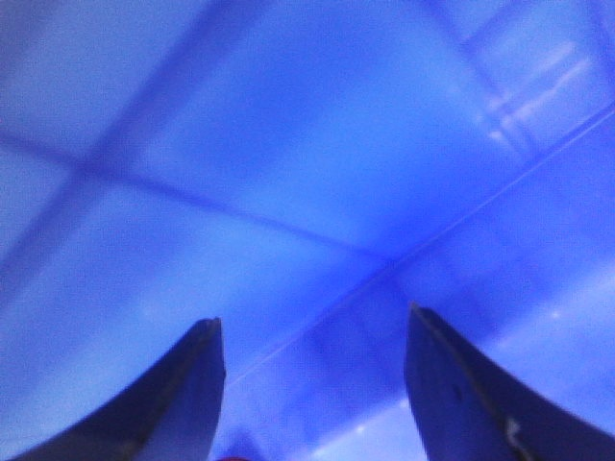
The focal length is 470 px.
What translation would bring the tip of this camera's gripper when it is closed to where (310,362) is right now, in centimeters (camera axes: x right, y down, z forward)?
(0.0, 3.1, 9.4)

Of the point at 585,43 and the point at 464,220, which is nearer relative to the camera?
the point at 585,43

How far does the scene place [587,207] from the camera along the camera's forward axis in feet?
0.522

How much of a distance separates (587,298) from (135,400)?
14.1 cm

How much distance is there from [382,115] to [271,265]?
0.211ft

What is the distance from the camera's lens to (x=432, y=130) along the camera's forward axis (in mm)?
135

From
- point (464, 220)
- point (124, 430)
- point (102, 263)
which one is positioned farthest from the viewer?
point (464, 220)

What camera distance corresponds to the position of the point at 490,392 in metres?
0.077

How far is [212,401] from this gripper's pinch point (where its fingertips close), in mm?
27

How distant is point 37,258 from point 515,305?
0.148 meters

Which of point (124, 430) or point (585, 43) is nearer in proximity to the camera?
point (124, 430)

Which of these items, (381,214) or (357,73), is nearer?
(357,73)

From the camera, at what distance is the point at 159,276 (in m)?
0.139

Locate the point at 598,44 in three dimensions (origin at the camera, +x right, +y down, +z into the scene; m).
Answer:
(0.082, -0.049, 0.133)

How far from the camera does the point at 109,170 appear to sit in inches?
3.99

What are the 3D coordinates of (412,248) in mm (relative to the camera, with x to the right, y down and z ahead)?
(43, 11, 189)

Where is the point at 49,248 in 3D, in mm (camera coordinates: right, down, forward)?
(-60, 7, 112)

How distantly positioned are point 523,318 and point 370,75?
0.345 feet

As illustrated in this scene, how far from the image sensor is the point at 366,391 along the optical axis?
0.193m

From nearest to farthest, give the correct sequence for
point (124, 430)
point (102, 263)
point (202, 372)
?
point (124, 430) < point (202, 372) < point (102, 263)

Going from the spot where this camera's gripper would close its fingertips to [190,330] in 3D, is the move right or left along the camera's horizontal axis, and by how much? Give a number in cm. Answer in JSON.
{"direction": "left", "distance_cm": 2.8}

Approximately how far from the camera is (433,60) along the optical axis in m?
0.113

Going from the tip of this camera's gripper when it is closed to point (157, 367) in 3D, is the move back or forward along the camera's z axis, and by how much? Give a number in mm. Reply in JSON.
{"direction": "back", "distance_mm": 27}

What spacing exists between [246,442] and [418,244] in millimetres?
124

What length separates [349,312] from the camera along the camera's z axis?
0.665 ft

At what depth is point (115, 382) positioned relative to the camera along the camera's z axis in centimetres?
18.3

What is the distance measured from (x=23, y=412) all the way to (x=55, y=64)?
14.6 centimetres
